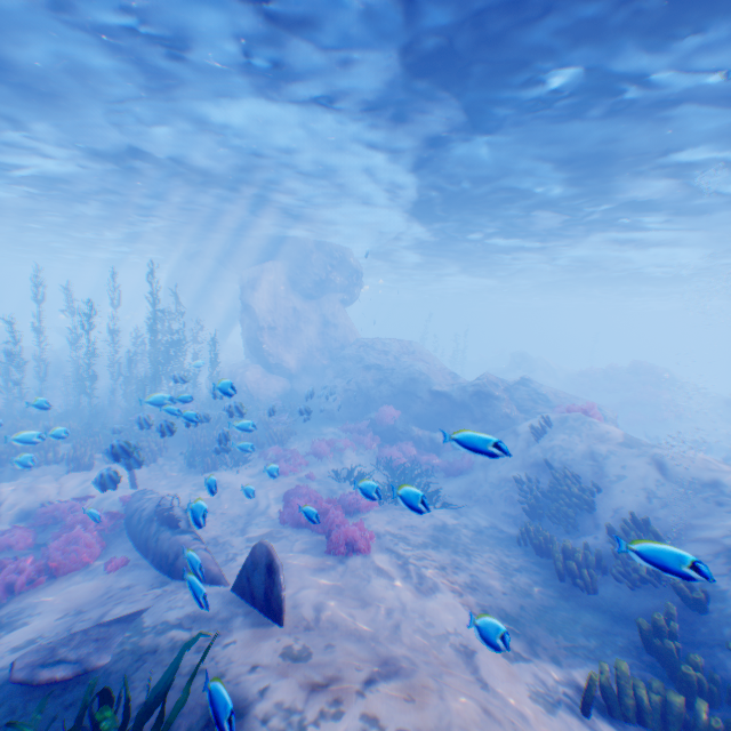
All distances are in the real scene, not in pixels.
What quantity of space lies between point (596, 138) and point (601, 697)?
14.4m

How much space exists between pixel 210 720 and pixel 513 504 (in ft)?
37.4

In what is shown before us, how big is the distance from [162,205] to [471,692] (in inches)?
1000

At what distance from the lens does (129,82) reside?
10352 mm

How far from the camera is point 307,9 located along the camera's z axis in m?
7.62

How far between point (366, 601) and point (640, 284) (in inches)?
1895

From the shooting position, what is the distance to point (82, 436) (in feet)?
50.5

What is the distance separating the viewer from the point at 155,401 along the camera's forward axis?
1007cm

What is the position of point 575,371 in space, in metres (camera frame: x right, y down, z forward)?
(19.73, 0.59, 34.41)

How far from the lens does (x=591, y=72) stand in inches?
352

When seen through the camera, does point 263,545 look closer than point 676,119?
Yes

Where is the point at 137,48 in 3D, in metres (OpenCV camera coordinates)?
(-5.61, -7.80, 9.00)

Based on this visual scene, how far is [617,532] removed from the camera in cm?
873

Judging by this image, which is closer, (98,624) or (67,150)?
(98,624)

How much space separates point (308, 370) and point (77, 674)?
72.7ft

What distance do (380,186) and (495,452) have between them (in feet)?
52.1

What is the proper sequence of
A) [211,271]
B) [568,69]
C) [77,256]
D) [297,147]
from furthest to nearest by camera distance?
[77,256] → [211,271] → [297,147] → [568,69]

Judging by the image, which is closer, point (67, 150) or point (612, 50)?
point (612, 50)

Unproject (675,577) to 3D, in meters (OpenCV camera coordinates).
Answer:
(2.76, 1.88, 3.25)

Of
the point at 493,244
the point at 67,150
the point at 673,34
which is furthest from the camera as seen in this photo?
the point at 493,244

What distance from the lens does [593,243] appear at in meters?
24.7

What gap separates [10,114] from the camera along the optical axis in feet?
40.7

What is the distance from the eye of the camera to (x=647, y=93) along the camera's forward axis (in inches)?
377
